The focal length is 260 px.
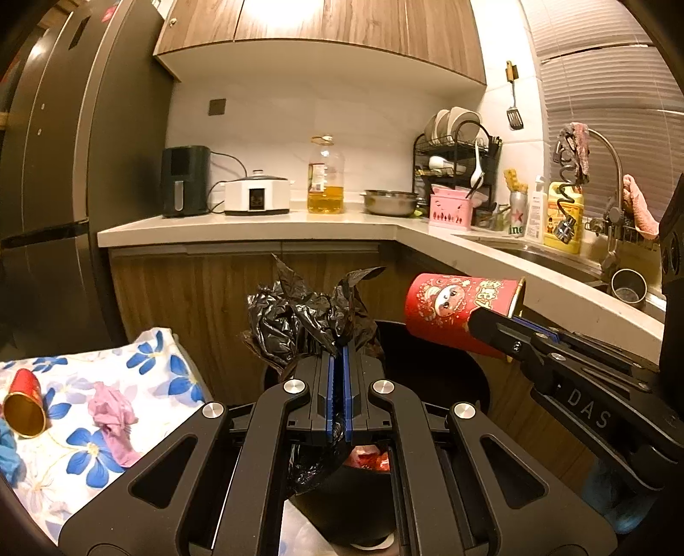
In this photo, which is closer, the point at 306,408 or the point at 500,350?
the point at 306,408

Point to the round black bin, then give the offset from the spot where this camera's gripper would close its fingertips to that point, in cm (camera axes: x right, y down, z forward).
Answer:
[453,385], offset (13.6, 9.9, 13.5)

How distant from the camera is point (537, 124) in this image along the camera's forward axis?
0.67 metres

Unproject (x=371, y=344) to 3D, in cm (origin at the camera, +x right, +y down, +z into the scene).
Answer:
(1.5, 3.3, 11.5)

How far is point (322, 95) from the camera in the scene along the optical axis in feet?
3.58

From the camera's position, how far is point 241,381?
83.3cm

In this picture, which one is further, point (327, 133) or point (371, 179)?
point (371, 179)

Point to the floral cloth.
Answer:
(86, 449)

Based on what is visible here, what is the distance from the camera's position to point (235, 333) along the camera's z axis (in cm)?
77.1

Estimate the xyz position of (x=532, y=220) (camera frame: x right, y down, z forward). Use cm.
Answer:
(68.0, -18.4, 71.8)

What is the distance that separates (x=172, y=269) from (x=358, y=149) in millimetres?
1016

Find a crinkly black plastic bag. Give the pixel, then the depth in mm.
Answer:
(308,321), 111 mm

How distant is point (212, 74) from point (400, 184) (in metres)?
1.17

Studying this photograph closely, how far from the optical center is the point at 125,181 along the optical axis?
691 millimetres

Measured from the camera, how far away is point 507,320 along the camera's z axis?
0.374ft

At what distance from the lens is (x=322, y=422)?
0.07 m

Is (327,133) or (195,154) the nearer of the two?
(195,154)

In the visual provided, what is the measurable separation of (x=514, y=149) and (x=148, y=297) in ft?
4.89

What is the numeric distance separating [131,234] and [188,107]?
0.81 meters

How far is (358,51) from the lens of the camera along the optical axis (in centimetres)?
79.4
